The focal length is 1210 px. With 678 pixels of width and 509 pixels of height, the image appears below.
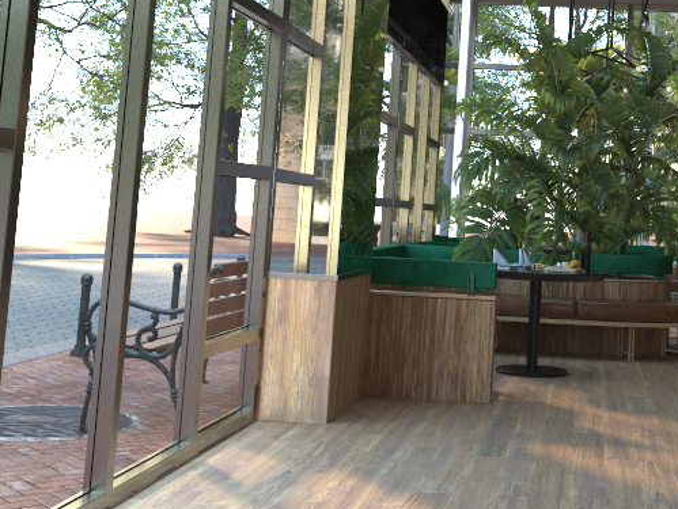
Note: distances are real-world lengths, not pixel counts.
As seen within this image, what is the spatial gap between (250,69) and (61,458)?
2.46 metres

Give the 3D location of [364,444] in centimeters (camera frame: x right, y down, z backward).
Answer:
(14, 92, -617)

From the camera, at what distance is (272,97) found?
665 centimetres

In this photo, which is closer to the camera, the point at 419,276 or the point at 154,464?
the point at 154,464

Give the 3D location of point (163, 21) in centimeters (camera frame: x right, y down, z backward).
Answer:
(-72, -96, -508)

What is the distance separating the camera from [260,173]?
21.2 feet

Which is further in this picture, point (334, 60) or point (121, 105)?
point (334, 60)

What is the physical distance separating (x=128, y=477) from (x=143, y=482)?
132mm

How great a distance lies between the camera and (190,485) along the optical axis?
5261mm

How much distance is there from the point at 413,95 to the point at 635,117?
6.81 ft

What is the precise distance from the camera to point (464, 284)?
24.8 ft

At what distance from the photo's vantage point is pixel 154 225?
5.21 m

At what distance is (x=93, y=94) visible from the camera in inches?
176

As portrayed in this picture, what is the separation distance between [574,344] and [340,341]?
389 centimetres

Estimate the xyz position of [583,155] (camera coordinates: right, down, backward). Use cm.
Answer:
(207, -82, -1018)

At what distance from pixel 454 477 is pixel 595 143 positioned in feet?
17.8

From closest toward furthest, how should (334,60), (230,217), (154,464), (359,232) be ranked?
(154,464) < (230,217) < (334,60) < (359,232)

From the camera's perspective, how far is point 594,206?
1069 cm

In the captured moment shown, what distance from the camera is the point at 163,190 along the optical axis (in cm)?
528

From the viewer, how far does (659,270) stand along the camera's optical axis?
10.3m

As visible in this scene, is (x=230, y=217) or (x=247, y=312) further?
(x=247, y=312)

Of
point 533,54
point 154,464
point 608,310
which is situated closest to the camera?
point 154,464

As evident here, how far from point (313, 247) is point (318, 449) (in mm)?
1172
